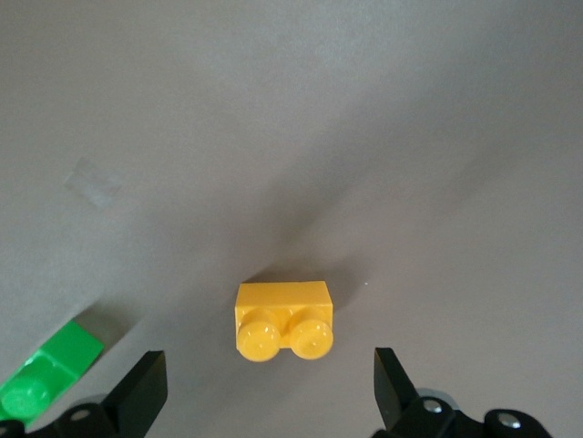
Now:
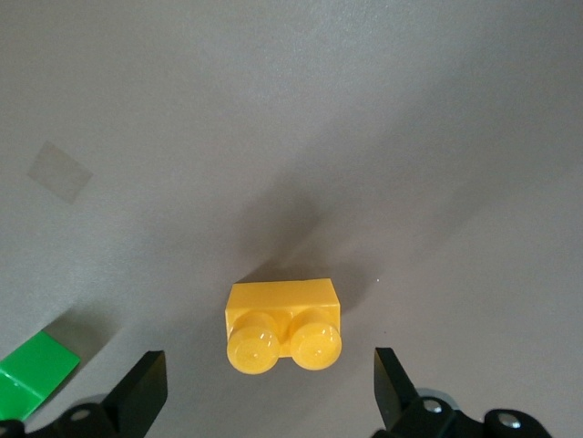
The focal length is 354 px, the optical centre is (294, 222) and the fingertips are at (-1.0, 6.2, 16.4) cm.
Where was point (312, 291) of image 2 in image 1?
[309, 292]
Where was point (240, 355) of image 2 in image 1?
[248, 345]
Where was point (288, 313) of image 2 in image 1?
[288, 311]
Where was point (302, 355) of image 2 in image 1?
[300, 346]
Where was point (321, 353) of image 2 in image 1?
[315, 345]
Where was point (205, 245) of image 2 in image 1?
[216, 249]
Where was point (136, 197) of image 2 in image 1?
[157, 206]
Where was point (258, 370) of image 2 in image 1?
[262, 358]
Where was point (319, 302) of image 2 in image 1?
[314, 302]
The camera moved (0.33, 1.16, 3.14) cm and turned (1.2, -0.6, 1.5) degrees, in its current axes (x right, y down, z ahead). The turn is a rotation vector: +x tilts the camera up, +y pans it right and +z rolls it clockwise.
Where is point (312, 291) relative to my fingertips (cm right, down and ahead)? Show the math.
Match in image 1: (309, 292)
Lens distortion: small
Without the rotation = (309, 292) rotated by (-1.2, 0.6, -1.5) degrees = (315, 299)
Disparity in y = 299 - 291 = 8 px, too small to triangulate
Depth: about 20.9 cm
Right of the camera = (x - centre x) * depth / focal length = (312 - 294) * 20.9 / 354 = 1.1 cm
Down from the camera = (y - centre y) * depth / focal length = (291 - 222) * 20.9 / 354 = 4.1 cm
Offset = (right, down, depth) - fingertips = (1.1, 4.1, 20.9) - (-1.0, 6.2, 16.4) = (2.1, -2.1, 4.5) cm
Would the fingertips close on that exact spot? no
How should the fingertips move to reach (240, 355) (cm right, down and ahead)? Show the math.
Match in image 1: (248, 345)
Lens distortion: small, but the shift is too small to rely on once the turn is undone
Depth: about 17.3 cm
Right of the camera = (x - centre x) * depth / focal length = (240 - 294) * 17.3 / 354 = -2.6 cm
Down from the camera = (y - centre y) * depth / focal length = (355 - 222) * 17.3 / 354 = 6.5 cm
Offset = (right, down, depth) - fingertips = (-2.6, 6.5, 17.3) - (-1.0, 6.2, 16.4) = (-1.6, 0.3, 0.9) cm
Would the fingertips close on that exact spot? maybe
